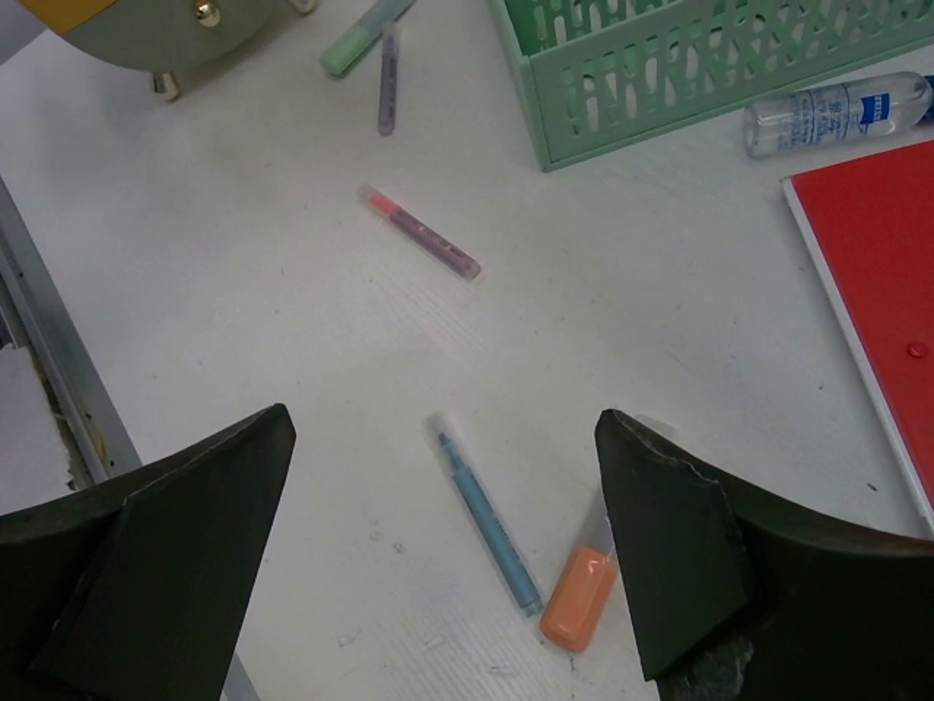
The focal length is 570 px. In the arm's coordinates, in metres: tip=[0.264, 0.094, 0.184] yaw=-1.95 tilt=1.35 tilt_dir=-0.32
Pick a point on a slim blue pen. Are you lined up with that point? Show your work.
Slim blue pen: at (488, 520)
Going straight down, the gripper lands at: (535, 530)
Offset right in the picture ≈ -0.024 m
Offset up in the picture ≈ 0.006 m
Picture right, in the arm's axes = (cos(yaw), sin(yaw)) = (cos(-1.95), sin(-1.95)) = (-0.370, -0.929)
Picture up, in the arm's axes = (-sin(yaw), cos(yaw)) = (0.929, -0.370)
Move = offset right × picture right + offset up × picture up = -0.024 × (-0.370, -0.929) + 0.006 × (0.929, -0.370) = (0.014, 0.020) m
Target = tip + move = (0.264, 0.094) + (0.014, 0.020) = (0.278, 0.114) m
Length of the move = √(0.014² + 0.020²) = 0.024 m
Lined up (within 0.02 m)? 0.024 ≥ 0.02, so no
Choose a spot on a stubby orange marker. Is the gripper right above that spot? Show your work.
Stubby orange marker: at (578, 596)
Going straight down, the gripper lands at: (535, 530)
Offset right in the picture ≈ 0.021 m
Offset up in the picture ≈ -0.033 m
Picture right, in the arm's axes = (cos(yaw), sin(yaw)) = (cos(-1.95), sin(-1.95)) = (-0.370, -0.929)
Picture up, in the arm's axes = (-sin(yaw), cos(yaw)) = (0.929, -0.370)
Move = offset right × picture right + offset up × picture up = 0.021 × (-0.370, -0.929) + (-0.033) × (0.929, -0.370) = (-0.038, -0.007) m
Target = tip + move = (0.264, 0.094) + (-0.038, -0.007) = (0.226, 0.087) m
Length of the move = √((-0.038)² + (-0.007)²) = 0.039 m
Lined up (within 0.02 m)? 0.039 ≥ 0.02, so no
